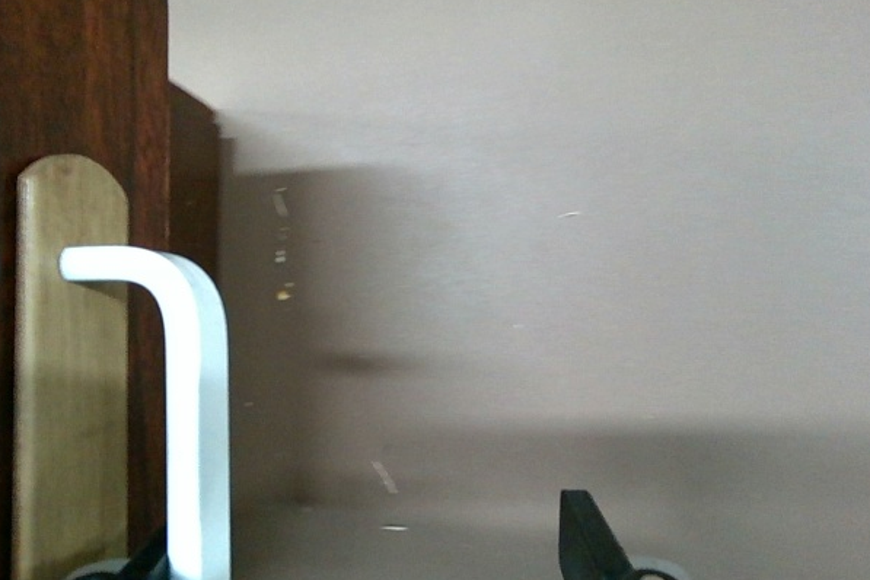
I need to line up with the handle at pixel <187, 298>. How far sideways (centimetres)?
Left: 3.9 centimetres.
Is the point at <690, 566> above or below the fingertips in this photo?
Below.
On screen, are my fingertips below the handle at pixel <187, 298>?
Yes.
